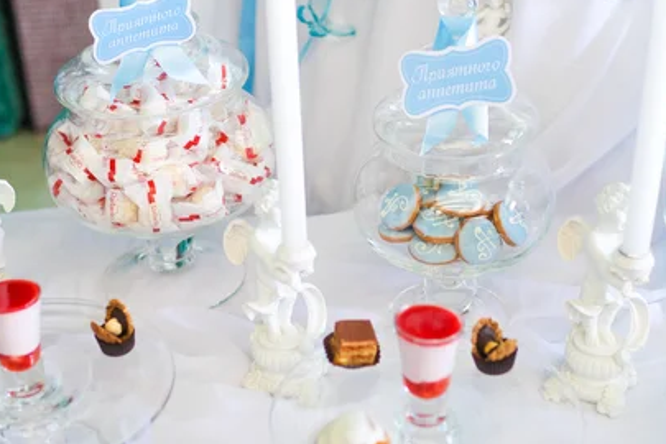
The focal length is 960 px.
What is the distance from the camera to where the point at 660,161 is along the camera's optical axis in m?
0.82

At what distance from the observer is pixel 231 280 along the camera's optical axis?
1.23m

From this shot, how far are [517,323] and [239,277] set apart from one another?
35 cm

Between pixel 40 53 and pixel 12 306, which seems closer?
pixel 12 306

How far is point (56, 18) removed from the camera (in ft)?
8.57

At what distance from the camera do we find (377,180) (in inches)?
43.5

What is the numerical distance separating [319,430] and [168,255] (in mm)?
450

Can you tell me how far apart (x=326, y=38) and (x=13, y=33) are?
59.2 inches

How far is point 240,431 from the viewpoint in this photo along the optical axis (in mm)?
966

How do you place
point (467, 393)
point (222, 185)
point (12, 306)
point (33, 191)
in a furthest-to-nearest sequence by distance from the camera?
point (33, 191) > point (222, 185) > point (467, 393) > point (12, 306)

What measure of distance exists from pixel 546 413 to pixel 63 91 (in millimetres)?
638

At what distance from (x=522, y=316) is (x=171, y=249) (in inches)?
17.6

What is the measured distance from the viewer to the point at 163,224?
1092mm

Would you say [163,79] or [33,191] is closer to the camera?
[163,79]

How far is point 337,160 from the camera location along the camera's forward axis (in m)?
1.63

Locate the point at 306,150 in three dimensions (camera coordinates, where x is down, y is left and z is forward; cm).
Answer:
(-12, 5, 166)

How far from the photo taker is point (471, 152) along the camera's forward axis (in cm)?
103

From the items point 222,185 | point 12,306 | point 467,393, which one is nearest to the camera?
point 12,306

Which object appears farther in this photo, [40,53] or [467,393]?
[40,53]

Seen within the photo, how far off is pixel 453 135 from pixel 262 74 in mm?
757

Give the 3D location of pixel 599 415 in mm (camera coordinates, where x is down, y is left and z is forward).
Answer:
(193, -266, 981)

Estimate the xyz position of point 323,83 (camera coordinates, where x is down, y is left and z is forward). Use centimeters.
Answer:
(-23, 2, 158)

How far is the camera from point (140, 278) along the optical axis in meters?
1.23
